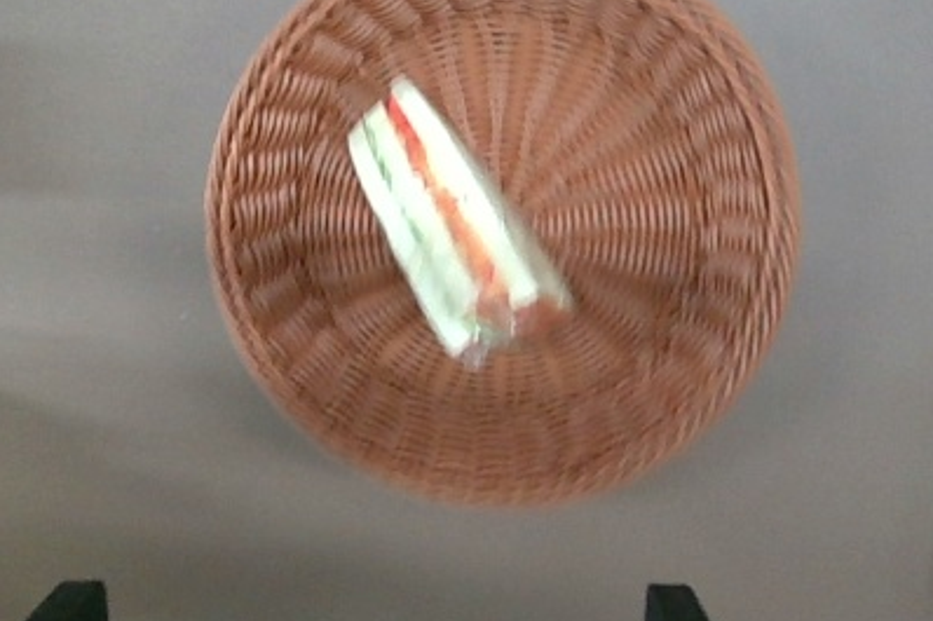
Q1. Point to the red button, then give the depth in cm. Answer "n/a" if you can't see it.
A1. n/a

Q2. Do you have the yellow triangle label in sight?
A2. Nope

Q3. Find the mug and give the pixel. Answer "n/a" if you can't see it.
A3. n/a

Q4. Find the sandwich and give the pixel. Answer "n/a" if you can't see it.
A4. (458, 226)

